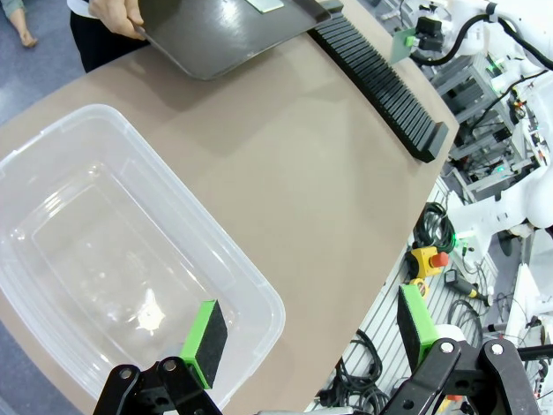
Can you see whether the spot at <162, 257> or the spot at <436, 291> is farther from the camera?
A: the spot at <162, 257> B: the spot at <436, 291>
B: the spot at <436, 291>
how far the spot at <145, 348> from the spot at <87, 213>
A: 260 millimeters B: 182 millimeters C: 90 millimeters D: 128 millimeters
B: 182 millimeters
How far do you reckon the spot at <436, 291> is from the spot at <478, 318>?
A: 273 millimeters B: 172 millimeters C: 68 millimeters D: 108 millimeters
A: 273 millimeters
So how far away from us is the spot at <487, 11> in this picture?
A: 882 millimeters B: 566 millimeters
B: 566 millimeters
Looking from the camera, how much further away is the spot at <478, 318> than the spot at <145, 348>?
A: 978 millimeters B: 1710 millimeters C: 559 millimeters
C: 559 millimeters
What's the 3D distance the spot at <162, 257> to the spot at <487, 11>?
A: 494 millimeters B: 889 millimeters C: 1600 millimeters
B: 889 millimeters
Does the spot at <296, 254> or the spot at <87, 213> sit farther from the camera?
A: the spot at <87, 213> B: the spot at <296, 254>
B: the spot at <296, 254>
